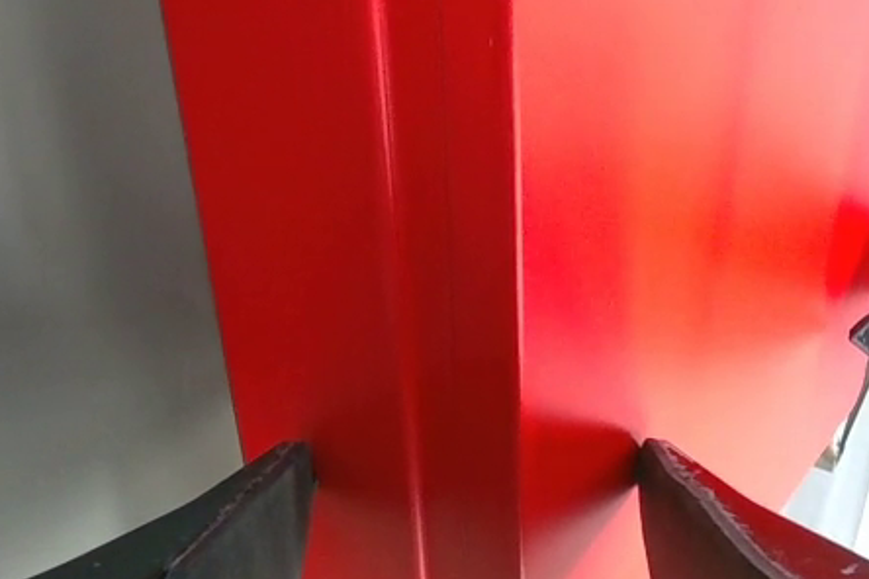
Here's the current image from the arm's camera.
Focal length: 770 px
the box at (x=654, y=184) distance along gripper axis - 0.02 m
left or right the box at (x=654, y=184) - right
